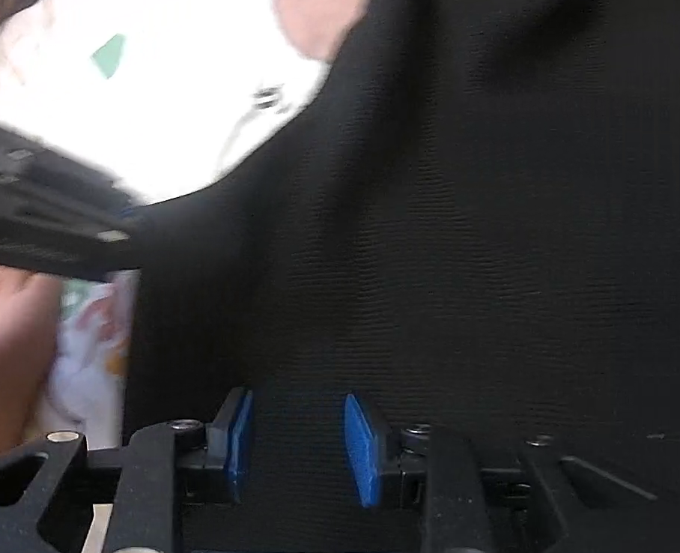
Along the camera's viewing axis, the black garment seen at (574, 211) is 20cm out.
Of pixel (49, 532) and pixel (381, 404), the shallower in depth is pixel (49, 532).
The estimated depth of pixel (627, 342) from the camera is 18cm.
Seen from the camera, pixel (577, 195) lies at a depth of 20cm.
